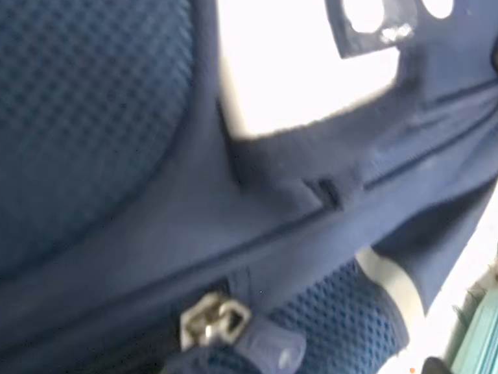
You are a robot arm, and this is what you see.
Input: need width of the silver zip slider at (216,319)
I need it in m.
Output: Something like 0.013 metres.
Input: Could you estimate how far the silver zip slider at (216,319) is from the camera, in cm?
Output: Estimated at 10.0 centimetres.
